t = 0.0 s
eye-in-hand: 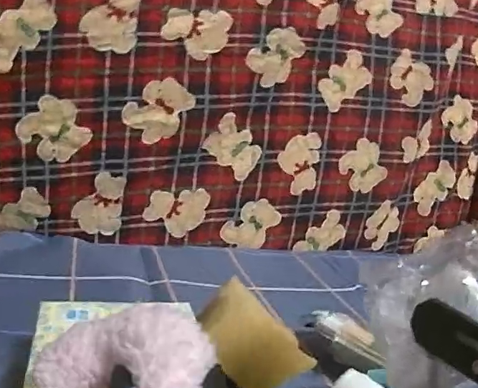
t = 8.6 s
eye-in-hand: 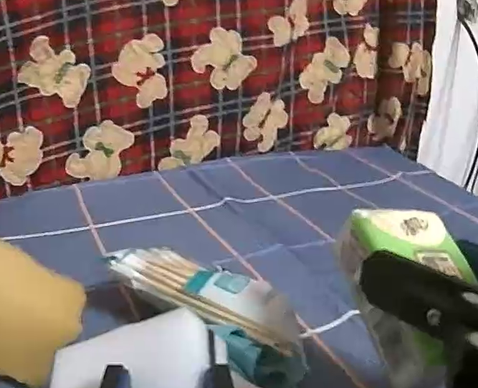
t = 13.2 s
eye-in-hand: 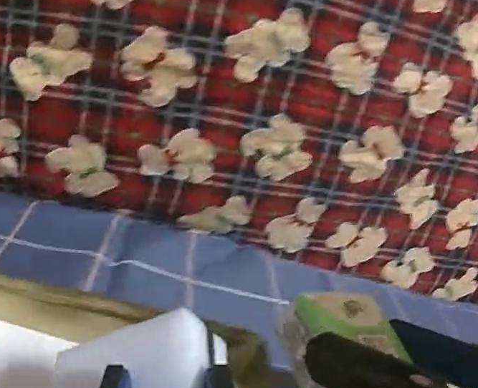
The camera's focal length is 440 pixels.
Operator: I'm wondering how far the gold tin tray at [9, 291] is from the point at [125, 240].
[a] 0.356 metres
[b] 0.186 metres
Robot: b
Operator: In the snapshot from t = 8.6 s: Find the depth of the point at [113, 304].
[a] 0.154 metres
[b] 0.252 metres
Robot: b
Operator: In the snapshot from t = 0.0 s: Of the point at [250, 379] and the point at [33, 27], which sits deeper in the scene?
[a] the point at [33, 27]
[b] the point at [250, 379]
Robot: a
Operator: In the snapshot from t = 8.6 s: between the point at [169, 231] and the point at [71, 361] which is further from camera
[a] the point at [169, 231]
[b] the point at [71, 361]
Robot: a
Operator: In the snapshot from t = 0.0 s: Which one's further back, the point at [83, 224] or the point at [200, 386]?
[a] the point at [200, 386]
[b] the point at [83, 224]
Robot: b
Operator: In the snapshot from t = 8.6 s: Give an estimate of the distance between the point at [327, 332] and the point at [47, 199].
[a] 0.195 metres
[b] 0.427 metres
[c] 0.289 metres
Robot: c
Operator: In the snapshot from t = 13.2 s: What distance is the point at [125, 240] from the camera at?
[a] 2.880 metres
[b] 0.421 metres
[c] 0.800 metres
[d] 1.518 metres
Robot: b
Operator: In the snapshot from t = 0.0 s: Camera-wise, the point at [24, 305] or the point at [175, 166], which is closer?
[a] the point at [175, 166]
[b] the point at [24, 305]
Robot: b
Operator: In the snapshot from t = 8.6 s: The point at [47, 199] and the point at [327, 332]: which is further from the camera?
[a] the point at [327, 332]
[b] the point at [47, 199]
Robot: b
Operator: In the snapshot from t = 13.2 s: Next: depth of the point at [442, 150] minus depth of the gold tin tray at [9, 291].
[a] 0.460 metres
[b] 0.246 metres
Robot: b
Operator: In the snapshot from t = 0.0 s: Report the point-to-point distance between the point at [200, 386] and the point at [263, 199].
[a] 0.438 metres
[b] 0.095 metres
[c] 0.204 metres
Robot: a
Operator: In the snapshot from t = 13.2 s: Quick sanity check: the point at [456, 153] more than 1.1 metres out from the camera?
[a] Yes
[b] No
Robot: b
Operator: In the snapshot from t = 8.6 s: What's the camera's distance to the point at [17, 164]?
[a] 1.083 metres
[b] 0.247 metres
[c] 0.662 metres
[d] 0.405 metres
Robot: d
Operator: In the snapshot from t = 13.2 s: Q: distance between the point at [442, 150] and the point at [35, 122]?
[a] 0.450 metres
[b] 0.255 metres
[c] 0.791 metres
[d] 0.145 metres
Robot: a
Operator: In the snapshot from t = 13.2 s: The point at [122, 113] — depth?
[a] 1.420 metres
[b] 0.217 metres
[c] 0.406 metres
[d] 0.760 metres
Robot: c
